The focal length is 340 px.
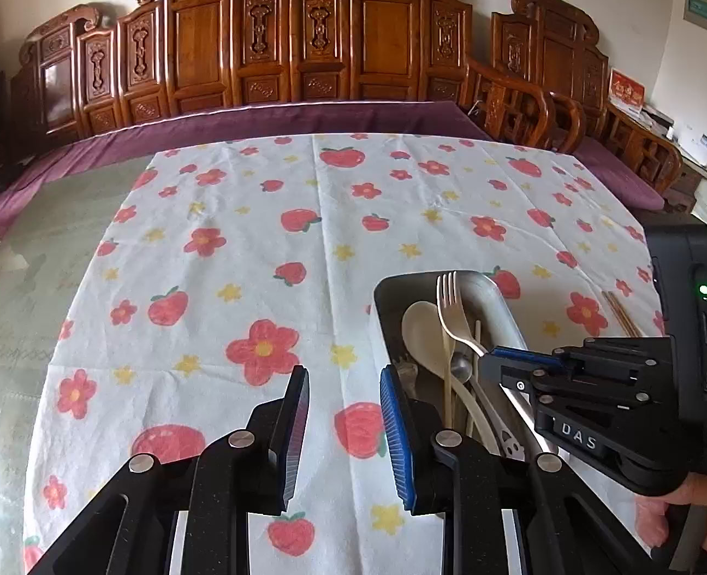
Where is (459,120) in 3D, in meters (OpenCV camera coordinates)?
(0.370, -0.580, 1.024)

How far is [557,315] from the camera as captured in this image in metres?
0.347

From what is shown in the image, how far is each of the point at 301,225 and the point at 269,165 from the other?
0.180m

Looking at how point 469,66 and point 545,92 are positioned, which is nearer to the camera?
point 545,92

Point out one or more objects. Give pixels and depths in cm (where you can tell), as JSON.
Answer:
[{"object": "fork", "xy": [450, 303]}, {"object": "tray", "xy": [401, 284], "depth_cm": 30.2}]

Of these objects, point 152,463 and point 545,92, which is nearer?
point 152,463

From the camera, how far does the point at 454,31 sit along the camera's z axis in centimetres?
98.6

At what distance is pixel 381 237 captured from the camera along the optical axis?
41.5 cm

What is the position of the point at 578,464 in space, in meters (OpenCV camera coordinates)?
(0.212, 0.164, 0.229)

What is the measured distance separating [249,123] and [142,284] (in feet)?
2.573

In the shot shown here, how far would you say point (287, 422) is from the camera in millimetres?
87

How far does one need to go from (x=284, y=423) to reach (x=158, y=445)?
0.225 metres

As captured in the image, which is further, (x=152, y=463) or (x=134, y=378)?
(x=134, y=378)

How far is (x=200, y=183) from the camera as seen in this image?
19.24 inches

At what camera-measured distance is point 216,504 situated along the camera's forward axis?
5.4 cm

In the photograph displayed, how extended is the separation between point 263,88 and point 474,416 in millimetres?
1249

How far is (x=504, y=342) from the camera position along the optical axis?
28.6 centimetres

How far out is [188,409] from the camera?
254mm
